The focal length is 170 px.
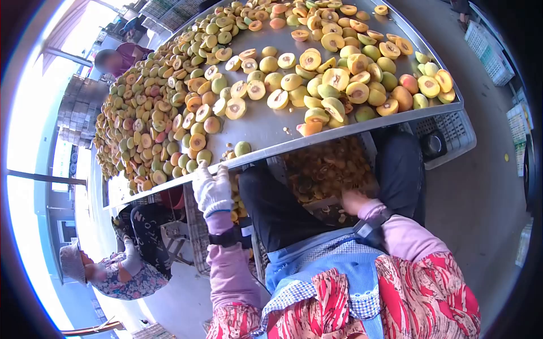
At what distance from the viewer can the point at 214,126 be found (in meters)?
0.521

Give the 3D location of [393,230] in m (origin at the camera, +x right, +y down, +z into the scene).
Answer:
(0.251, 0.119, 0.285)

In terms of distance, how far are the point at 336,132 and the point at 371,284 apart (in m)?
0.305

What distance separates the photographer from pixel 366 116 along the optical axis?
35.5 centimetres

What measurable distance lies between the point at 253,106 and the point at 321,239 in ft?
1.402

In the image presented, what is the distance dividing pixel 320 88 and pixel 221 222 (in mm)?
368

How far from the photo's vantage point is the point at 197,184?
371mm

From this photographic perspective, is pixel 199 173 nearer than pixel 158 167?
Yes

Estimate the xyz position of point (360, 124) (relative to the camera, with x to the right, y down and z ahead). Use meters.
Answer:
(0.186, -0.106, 0.328)

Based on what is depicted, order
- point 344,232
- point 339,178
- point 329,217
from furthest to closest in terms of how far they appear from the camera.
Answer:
point 329,217 > point 339,178 > point 344,232

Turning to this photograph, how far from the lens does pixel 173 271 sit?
114.2 cm

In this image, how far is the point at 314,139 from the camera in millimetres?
374

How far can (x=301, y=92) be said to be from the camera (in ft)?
1.366

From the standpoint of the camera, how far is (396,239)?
27.2 cm

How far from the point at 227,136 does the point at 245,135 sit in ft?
0.215

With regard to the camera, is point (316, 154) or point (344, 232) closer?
point (344, 232)

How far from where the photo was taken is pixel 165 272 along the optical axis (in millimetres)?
748

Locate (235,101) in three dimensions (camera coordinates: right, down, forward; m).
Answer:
(-0.115, -0.220, 0.485)

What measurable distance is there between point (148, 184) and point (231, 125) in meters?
0.460

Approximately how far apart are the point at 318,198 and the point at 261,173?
0.234 meters

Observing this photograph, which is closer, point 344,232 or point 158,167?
point 344,232

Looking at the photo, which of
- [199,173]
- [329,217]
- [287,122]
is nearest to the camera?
[199,173]

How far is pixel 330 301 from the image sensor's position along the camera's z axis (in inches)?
6.59
